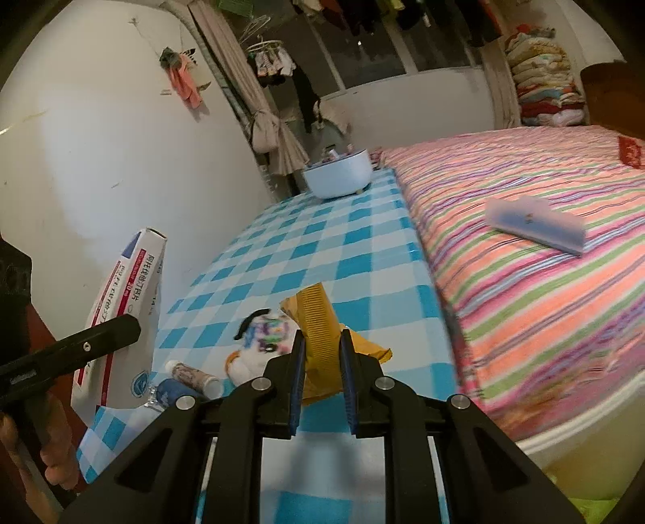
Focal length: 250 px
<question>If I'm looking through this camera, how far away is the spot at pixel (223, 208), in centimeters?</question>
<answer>Its depth is about 112.9 centimeters.</answer>
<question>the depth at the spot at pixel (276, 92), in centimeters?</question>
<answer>Depth: 179.2 centimeters.</answer>
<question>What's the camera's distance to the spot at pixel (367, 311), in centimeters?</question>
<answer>Roughly 27.5 centimeters.</answer>
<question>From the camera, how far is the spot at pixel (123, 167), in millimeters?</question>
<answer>The camera is 588 millimeters from the spot at pixel (123, 167).</answer>
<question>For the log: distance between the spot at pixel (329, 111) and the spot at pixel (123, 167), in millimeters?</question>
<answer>Looks like 1608 millimeters.</answer>
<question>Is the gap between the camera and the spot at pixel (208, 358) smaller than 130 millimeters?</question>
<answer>no</answer>
